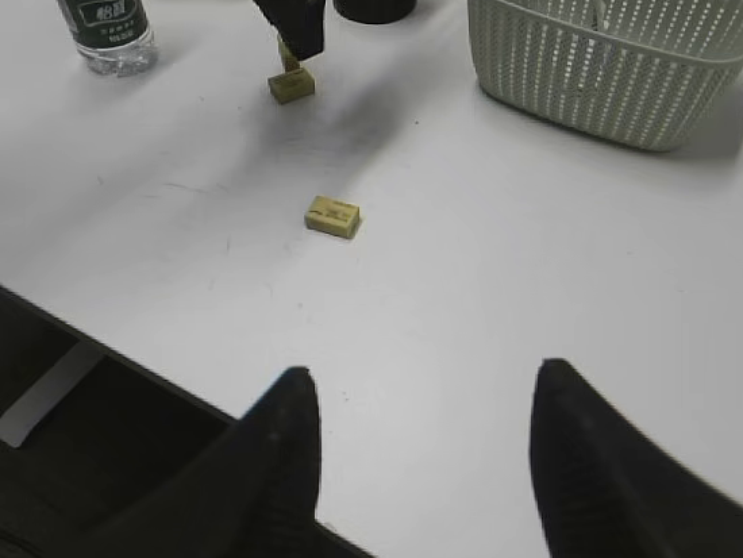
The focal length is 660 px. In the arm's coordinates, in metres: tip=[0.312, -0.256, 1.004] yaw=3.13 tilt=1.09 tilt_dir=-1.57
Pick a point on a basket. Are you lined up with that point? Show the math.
Basket: at (623, 58)
Where the gripper would land, going straight down: below the picture
Error right in the picture ≈ 0.133 m
Error up in the picture ≈ 0.326 m
Picture right, in the arm's axes = (cos(yaw), sin(yaw)) = (cos(3.13), sin(3.13)) = (-1.000, 0.012)
Picture up, in the arm's axes = (-sin(yaw), cos(yaw)) = (-0.012, -1.000)
Move = error right × picture right + error up × picture up = 0.133 × (-1.000, 0.012) + 0.326 × (-0.012, -1.000) = (-0.137, -0.324) m
Goal = tip + move = (0.312, -0.256) + (-0.137, -0.324) = (0.175, -0.580) m
Distance to move = √((-0.137)² + (-0.324)²) = 0.352 m
Lined up (within 0.02 m)? 0.352 ≥ 0.02, so no
